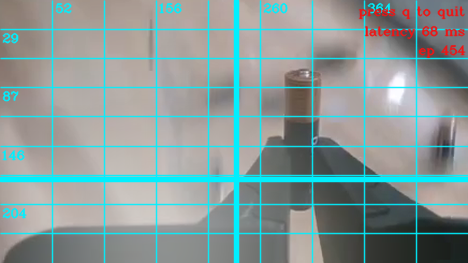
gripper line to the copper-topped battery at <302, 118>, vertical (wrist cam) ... Up by 16 mm
